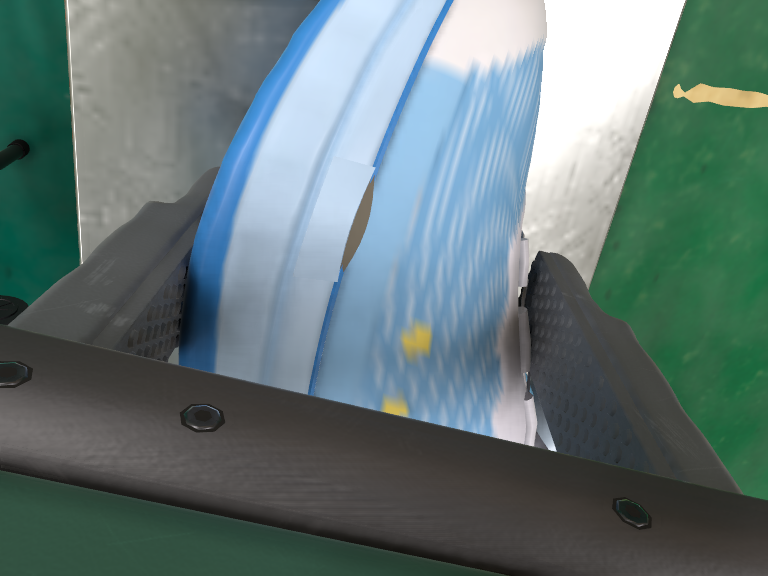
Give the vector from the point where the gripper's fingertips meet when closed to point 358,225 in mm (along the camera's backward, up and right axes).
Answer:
(63, 1, -6)

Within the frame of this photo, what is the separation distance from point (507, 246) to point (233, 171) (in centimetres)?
6.3

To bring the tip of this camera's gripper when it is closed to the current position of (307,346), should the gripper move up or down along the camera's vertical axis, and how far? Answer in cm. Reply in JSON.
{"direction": "down", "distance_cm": 2.4}

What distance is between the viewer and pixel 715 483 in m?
0.101

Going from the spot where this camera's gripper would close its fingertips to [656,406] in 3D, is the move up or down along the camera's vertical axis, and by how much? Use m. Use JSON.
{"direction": "down", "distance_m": 0.034}

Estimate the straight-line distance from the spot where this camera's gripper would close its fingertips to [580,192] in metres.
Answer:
0.131

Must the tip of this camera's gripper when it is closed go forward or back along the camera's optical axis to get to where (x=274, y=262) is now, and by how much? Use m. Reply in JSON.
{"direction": "back", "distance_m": 0.064}

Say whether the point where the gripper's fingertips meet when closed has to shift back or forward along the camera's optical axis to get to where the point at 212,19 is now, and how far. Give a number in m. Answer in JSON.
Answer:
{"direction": "forward", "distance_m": 0.032}

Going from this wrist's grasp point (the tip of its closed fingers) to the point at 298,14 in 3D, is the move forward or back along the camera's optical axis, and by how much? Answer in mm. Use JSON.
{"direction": "forward", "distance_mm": 37}

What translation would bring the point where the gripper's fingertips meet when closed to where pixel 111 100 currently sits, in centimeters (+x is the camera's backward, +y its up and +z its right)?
(-3.8, 5.6, -9.9)

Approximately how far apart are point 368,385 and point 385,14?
0.079m

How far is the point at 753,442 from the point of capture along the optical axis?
0.395m

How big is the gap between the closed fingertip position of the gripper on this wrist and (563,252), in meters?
0.135

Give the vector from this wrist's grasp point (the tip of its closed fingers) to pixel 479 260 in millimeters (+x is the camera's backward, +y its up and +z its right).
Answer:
(51, -6, 20)

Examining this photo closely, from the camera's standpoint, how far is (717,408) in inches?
14.71

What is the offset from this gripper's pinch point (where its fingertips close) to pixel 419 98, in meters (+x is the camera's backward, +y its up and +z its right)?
(0.065, 0.025, 0.006)

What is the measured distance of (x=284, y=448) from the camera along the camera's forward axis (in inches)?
2.63

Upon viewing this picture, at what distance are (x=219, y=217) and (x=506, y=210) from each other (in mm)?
61

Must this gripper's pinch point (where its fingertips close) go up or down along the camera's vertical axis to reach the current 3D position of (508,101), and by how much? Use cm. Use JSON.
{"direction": "up", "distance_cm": 2.7}

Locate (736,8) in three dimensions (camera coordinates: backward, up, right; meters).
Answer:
(-0.262, 0.118, 0.148)
